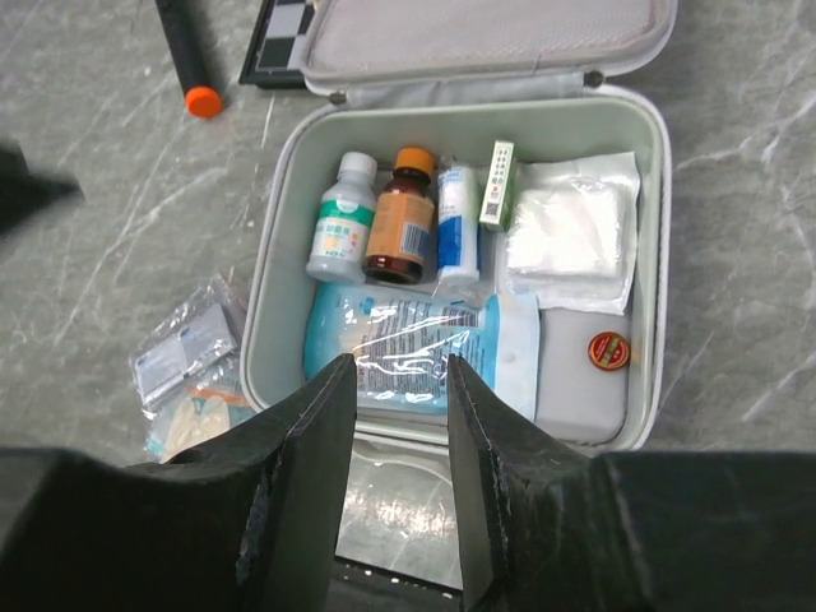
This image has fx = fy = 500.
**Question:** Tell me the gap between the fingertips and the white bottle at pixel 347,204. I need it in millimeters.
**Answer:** ~247 mm

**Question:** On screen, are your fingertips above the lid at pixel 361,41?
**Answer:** no

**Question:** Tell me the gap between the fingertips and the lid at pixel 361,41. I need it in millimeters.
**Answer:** ~291 mm

